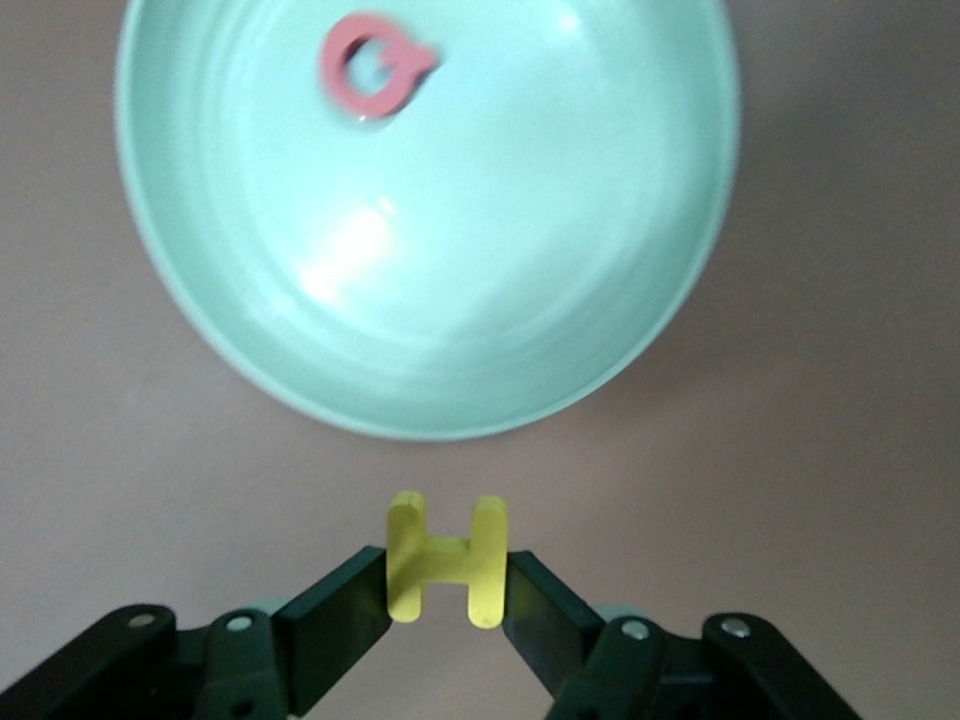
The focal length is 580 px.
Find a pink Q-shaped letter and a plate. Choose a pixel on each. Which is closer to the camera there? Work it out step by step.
Pink Q-shaped letter: at (408, 60), depth ≈ 19.4 cm
Plate: at (441, 269), depth ≈ 21.9 cm
Depths: 19.4 < 21.9
Closer to the camera: pink Q-shaped letter
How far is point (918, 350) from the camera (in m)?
0.23
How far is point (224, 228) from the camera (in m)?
0.21
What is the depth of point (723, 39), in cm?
17.5
